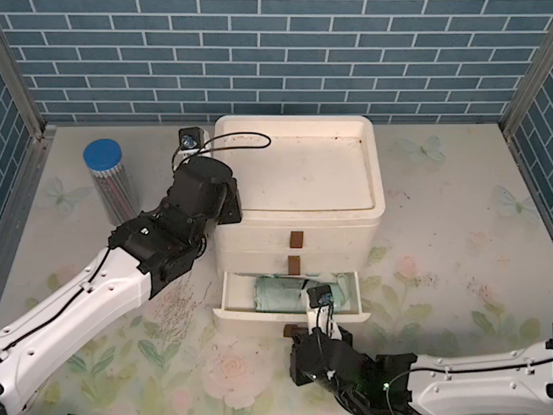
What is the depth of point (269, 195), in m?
0.800
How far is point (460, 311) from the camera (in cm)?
93.8
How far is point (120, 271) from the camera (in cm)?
52.3
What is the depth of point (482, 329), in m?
0.911
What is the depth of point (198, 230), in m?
0.610
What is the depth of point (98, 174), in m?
0.909
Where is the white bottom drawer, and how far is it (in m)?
(240, 295), 0.942 m
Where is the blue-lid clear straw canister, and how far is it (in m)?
(104, 155), 0.903 m
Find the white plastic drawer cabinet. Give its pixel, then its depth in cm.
(310, 186), 81.4 cm
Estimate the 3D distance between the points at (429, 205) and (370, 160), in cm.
34.4
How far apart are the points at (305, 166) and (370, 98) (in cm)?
45.2
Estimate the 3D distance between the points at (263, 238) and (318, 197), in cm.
11.1
